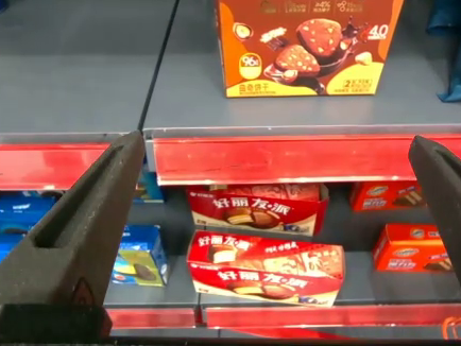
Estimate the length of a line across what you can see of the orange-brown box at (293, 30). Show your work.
Actual size ~ 13.5 cm
Edges: (219, 30), (394, 30)
Apparent size = 394 - 219 = 175 px
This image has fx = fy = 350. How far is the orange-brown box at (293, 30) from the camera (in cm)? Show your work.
Depth = focal length * actual size / apparent size = 350 * 13.5 / 175 = 27.0 cm
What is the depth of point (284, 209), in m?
0.617
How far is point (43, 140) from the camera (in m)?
0.288
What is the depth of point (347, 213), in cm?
69.2
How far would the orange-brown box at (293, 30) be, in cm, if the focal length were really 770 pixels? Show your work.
Depth = focal length * actual size / apparent size = 770 * 13.5 / 175 = 59.4 cm
